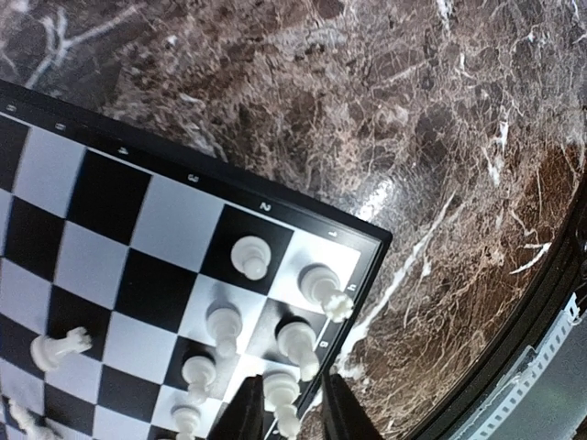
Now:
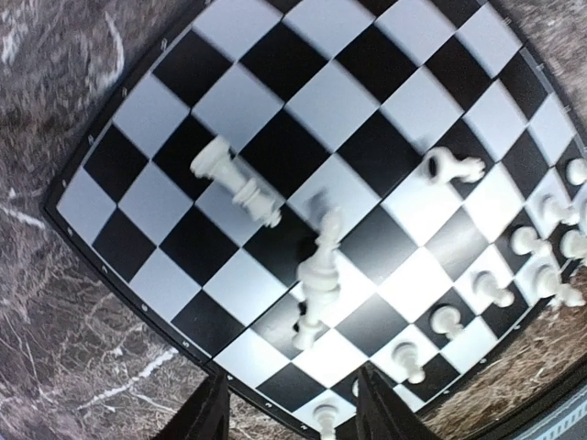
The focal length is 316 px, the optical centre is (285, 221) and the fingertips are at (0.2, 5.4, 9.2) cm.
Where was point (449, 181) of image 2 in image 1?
[71, 356]
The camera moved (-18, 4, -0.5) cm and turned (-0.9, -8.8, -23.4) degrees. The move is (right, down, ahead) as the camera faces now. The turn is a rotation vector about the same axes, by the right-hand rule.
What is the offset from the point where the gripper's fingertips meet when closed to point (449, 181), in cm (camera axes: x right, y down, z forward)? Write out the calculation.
In image 1: (71, 356)
Lens distortion: too large to triangulate
Depth ≈ 14.2 cm
Right of the camera ≈ 8.2 cm
Down from the camera ≈ -2.0 cm
From the fingertips = (right, down, depth) − fingertips = (8.2, -2.0, 14.2) − (0.2, 5.4, 9.2) = (8.0, -7.4, 5.0) cm
Between the fingers? no
